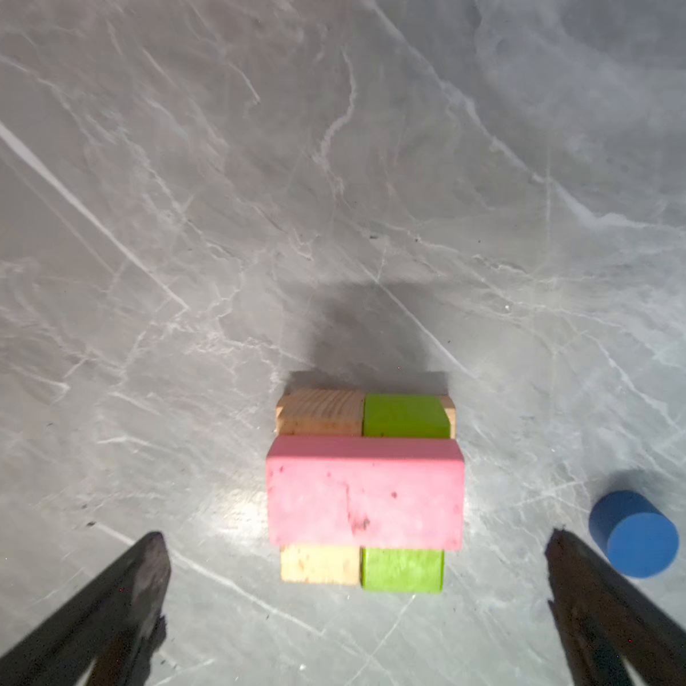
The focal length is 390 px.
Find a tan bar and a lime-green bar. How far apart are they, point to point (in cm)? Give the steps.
Tan bar: at (320, 411), depth ≈ 13.5 cm
Lime-green bar: at (407, 415), depth ≈ 13.5 cm
Offset across the image ≈ 3.1 cm
Depth offset = 13.5 - 13.5 = 0.0 cm
Straight-line distance = √(offset across the image² + depth offset²) = √(3.1² + 0.0²) = 3.1 cm
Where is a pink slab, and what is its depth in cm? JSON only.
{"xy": [365, 493], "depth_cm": 11.7}
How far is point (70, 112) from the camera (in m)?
0.16
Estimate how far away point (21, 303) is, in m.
0.17
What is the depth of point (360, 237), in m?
0.16
